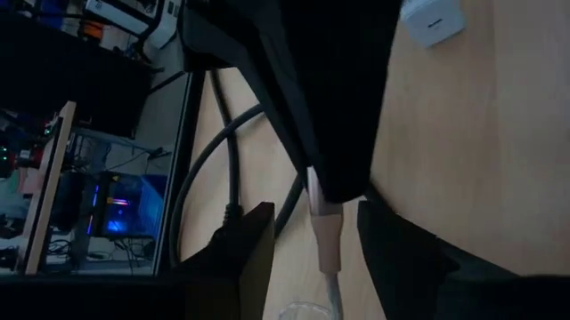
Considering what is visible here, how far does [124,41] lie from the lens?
3210mm

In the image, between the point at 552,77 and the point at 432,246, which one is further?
the point at 552,77

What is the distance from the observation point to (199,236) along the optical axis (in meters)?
0.353

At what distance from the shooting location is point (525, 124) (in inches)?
6.10

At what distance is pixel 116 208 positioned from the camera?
6.478 feet

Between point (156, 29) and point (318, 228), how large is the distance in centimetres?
339.0

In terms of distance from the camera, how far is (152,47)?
10.830ft

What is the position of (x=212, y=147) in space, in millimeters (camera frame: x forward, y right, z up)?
(337, -88, 19)

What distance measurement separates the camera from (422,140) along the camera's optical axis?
0.191 metres

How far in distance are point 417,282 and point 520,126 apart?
5.58 inches

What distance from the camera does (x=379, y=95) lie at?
0.286 feet

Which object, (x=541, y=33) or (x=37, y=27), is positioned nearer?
(x=541, y=33)

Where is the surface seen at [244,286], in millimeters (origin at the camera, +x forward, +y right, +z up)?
(62, -9, -27)

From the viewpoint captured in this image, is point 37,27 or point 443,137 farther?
point 37,27

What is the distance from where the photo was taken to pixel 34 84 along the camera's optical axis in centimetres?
242.5

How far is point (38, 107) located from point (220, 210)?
9.846 feet

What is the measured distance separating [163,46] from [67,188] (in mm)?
1792
